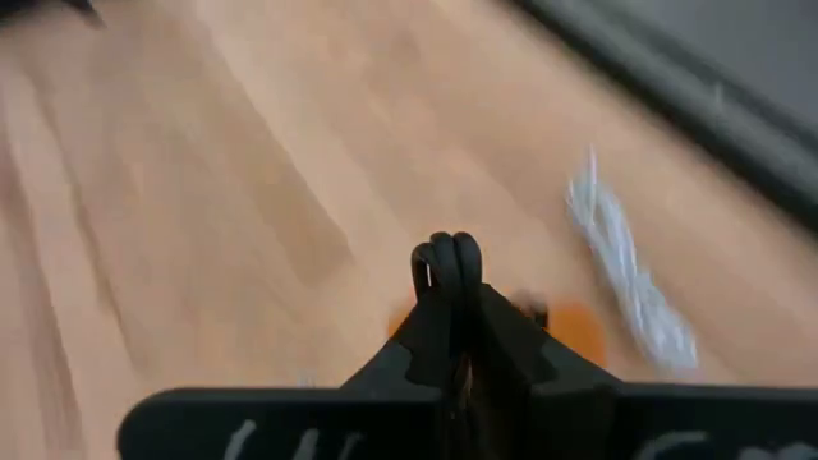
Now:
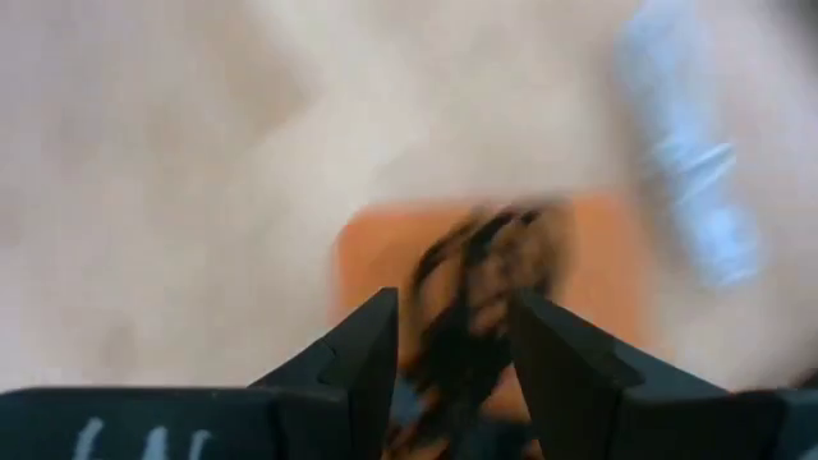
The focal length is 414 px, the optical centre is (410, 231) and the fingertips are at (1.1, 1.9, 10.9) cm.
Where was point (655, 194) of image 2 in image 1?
[615, 309]
